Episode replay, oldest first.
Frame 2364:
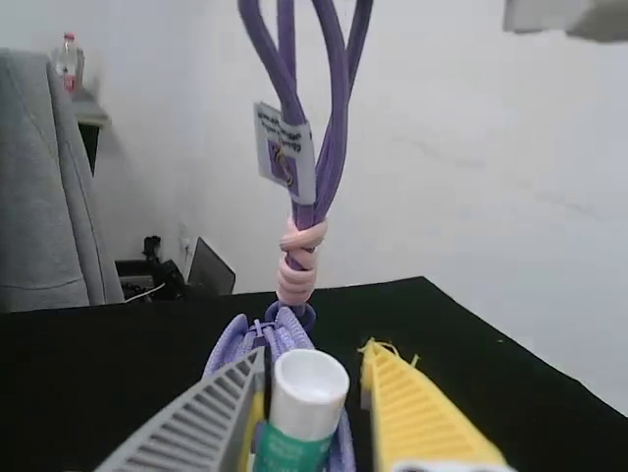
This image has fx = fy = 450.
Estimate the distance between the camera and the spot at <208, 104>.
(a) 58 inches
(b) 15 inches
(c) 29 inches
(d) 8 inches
a
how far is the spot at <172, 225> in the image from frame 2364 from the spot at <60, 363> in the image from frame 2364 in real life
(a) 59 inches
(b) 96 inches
a
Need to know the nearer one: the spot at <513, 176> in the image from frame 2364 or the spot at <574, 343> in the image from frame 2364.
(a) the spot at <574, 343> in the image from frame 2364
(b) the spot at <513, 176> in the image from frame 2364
a
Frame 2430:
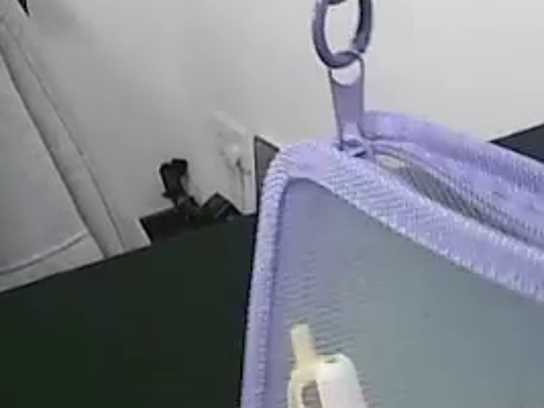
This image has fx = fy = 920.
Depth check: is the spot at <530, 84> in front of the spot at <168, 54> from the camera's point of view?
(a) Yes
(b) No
a
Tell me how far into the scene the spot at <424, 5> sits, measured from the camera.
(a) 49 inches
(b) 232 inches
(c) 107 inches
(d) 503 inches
a
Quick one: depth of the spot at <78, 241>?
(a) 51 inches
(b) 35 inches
b
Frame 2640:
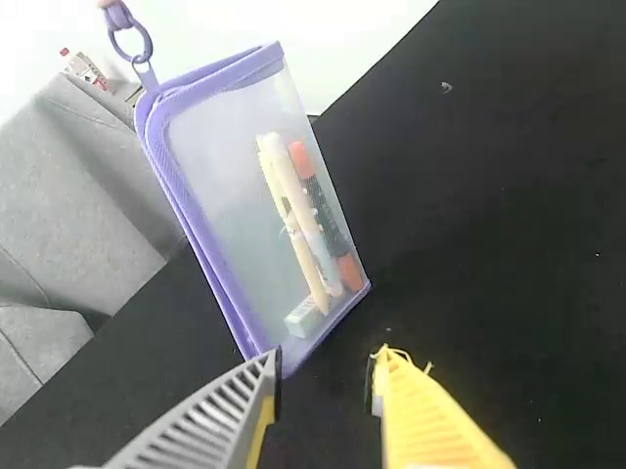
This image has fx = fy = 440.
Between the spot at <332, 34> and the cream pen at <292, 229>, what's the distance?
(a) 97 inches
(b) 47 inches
b
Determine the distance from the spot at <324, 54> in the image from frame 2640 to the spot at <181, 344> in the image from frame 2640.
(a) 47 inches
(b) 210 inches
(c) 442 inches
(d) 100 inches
a
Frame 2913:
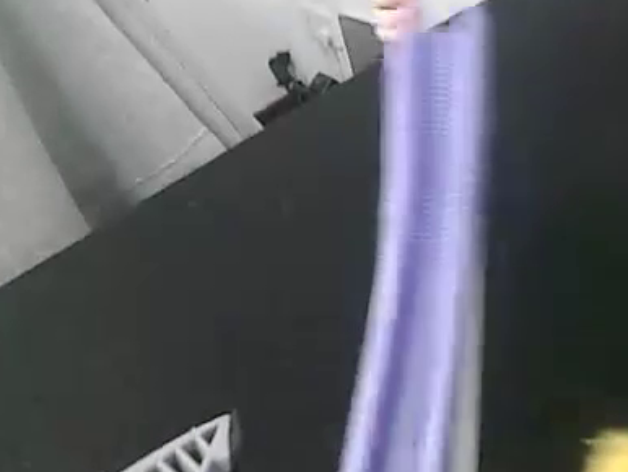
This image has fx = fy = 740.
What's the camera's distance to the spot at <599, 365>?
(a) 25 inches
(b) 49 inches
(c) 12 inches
c
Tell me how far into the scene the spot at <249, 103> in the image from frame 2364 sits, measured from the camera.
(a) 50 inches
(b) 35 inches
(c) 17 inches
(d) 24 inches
a
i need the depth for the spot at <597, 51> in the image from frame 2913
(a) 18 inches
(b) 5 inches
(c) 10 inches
a
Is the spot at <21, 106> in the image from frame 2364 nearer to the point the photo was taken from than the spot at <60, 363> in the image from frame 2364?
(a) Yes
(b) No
b
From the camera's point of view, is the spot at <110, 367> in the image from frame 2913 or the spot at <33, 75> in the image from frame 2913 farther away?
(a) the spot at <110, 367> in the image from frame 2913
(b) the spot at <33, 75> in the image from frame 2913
b
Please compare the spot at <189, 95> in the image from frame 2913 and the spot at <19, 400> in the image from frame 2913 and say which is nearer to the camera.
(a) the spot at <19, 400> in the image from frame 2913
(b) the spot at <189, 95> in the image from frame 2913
a
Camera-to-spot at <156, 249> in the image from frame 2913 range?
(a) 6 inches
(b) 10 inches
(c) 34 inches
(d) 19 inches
d
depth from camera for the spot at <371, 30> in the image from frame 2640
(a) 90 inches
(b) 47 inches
b
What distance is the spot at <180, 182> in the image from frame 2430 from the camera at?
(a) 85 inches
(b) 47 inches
a
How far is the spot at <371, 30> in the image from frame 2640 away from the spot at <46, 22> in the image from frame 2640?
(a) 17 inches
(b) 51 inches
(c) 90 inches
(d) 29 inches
b
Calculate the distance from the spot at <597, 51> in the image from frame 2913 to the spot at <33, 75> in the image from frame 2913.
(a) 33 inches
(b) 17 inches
b
